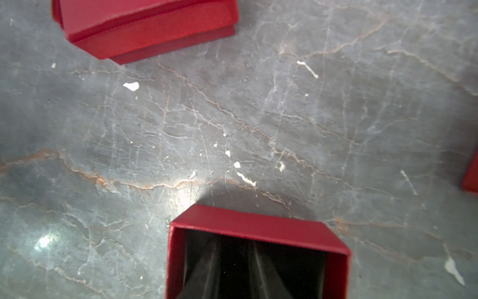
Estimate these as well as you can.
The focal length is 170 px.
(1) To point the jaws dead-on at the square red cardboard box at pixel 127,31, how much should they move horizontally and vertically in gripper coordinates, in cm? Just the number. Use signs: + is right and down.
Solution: -5.5, -10.0
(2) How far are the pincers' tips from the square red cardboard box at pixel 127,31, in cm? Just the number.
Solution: 12.0
